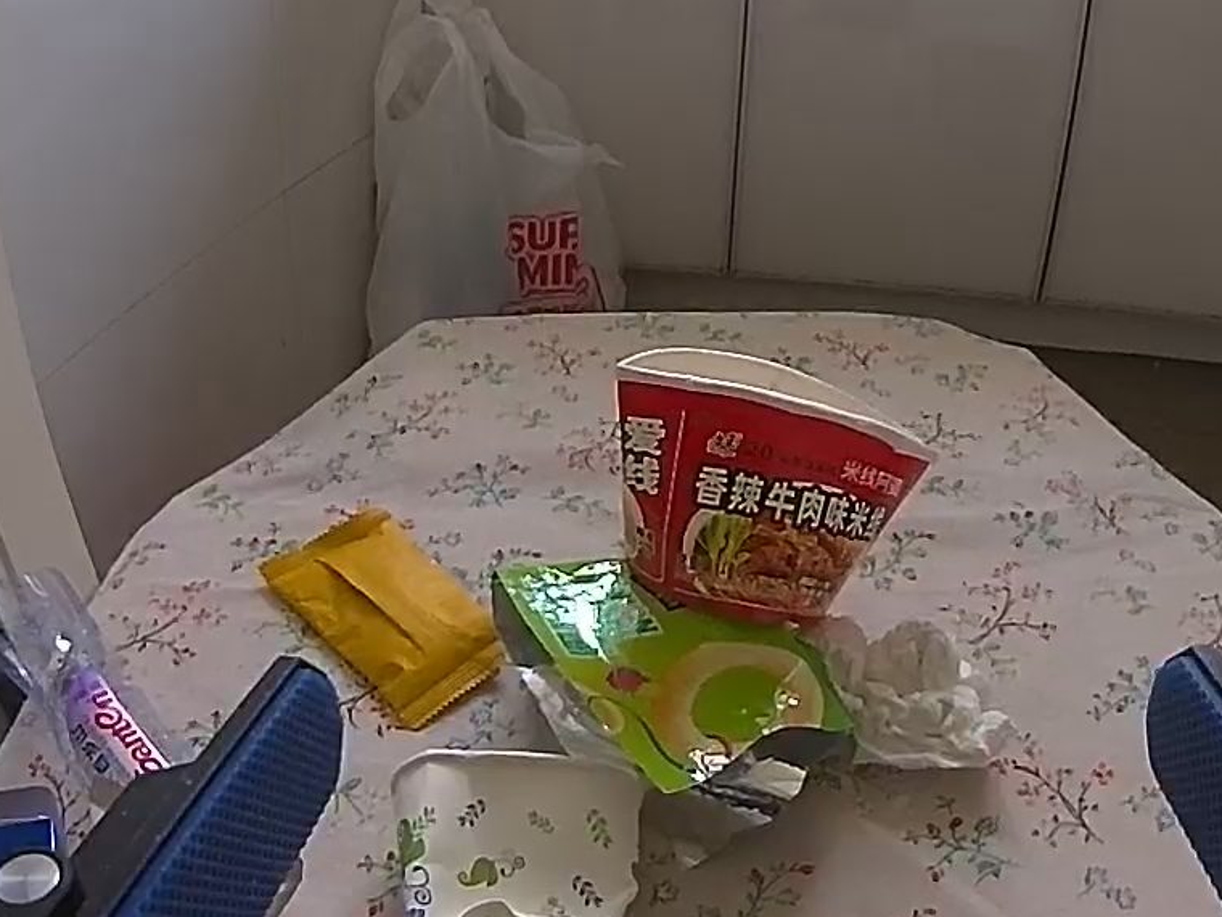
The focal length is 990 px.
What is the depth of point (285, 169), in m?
0.820
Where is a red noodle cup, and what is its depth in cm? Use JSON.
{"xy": [759, 477], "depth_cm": 36.7}
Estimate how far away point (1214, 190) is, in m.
1.156
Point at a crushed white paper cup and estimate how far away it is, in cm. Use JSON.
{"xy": [518, 847], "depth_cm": 29.3}
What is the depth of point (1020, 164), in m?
1.158
